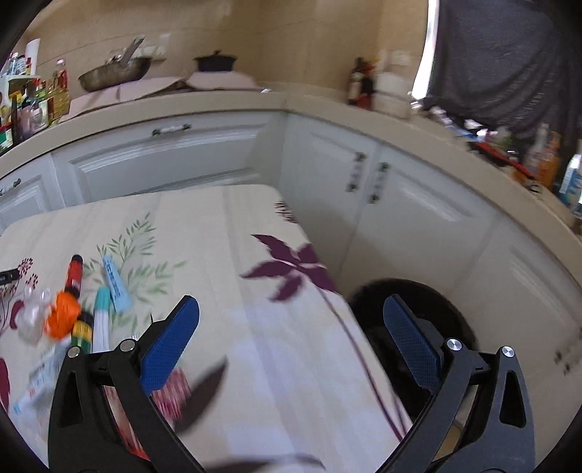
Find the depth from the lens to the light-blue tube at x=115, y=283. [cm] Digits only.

19.8

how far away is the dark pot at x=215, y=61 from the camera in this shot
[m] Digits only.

0.666

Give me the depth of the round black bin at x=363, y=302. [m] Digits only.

0.367

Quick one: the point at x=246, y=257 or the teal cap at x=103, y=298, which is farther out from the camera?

point at x=246, y=257

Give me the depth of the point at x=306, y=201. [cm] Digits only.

80.5

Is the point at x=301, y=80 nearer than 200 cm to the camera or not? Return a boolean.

True

